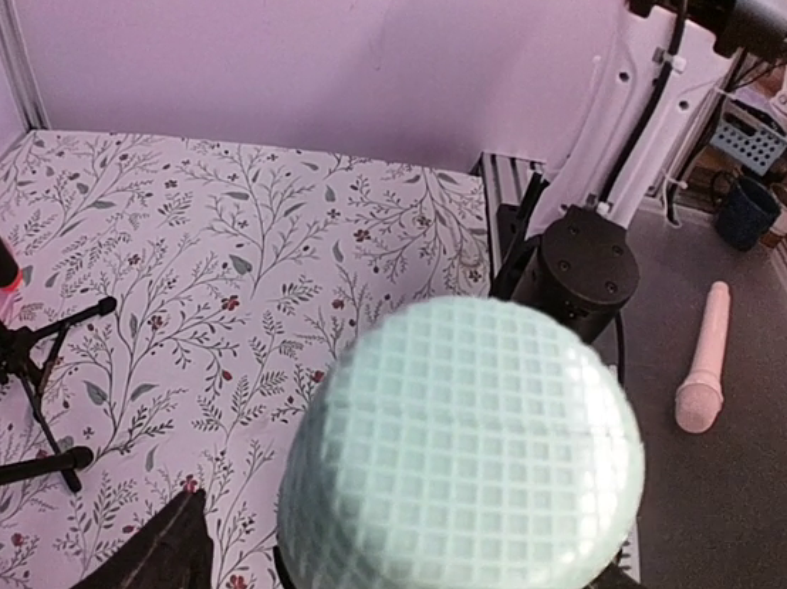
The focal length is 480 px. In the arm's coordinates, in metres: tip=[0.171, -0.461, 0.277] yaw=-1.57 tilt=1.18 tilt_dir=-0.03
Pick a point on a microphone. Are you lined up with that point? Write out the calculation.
Microphone: pixel (699, 396)
Spot straight below the gripper: (357, 517)
Error right in the picture ≈ 0.341 m
Error up in the picture ≈ 0.138 m
Picture right, in the arm's axes = (cos(yaw), sin(yaw)) = (cos(-1.57), sin(-1.57)) = (0.001, -1.000)
Picture up, in the arm's axes = (-sin(yaw), cos(yaw)) = (1.000, 0.001)
Move = error right · picture right + error up · picture up = 0.341 · (0.001, -1.000) + 0.138 · (1.000, 0.001) = (0.138, -0.341) m
Goal = tip + move = (0.171, -0.461) + (0.138, -0.341) = (0.309, -0.802) m
Distance to move = √(0.138² + (-0.341)²) = 0.368 m
Lined up (within 0.02 m)? 0.368 ≥ 0.02, so no
